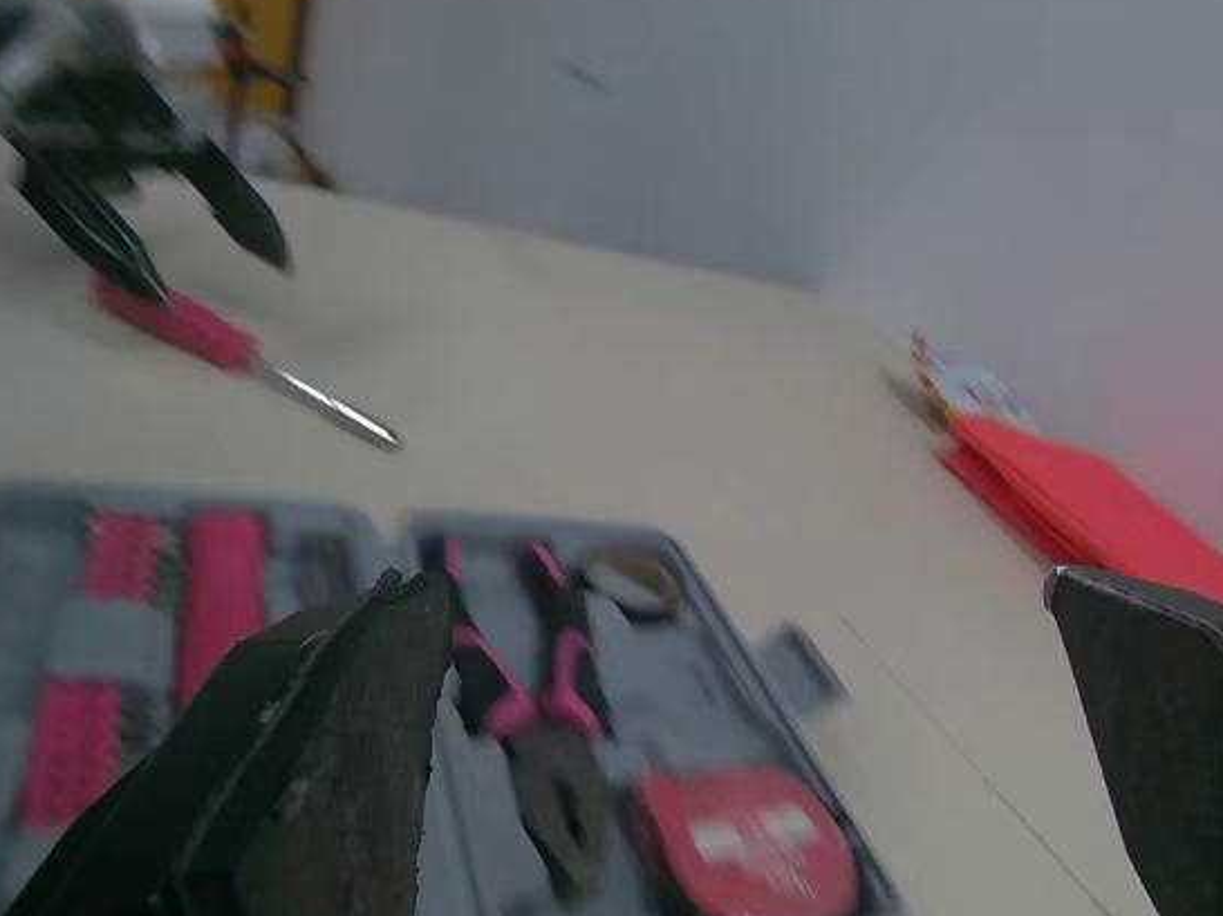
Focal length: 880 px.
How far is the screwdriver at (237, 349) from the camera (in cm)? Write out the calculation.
True size ≈ 14.2 cm
Edges: (95, 279), (364, 412)
Size in pixels = sqrt((364 - 95)^2 + (412 - 279)^2) = 300 px
Depth = focal length * true size / size in pixels = 880 * 14.2 / 300 = 41.7 cm
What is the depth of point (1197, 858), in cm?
7.2
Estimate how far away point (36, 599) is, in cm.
24.7
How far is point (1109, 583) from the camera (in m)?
0.089
